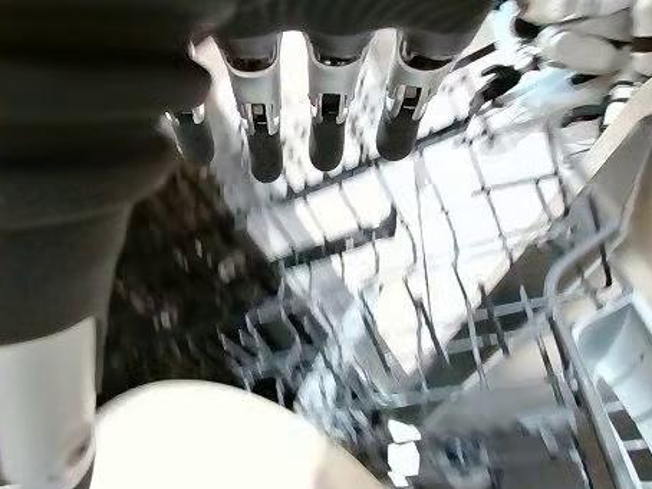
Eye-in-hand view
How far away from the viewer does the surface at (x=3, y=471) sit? 7.8 centimetres.
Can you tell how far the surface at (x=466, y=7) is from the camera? 8.1 centimetres.
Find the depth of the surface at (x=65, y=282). 6.1 centimetres.
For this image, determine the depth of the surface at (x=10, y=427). 7.4 centimetres.
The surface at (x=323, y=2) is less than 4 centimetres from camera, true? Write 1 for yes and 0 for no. 0
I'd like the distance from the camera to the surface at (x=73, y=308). 6.8 centimetres.
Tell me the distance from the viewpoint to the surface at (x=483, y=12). 8.3 centimetres.
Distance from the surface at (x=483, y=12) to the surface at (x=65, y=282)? 8.0 centimetres.
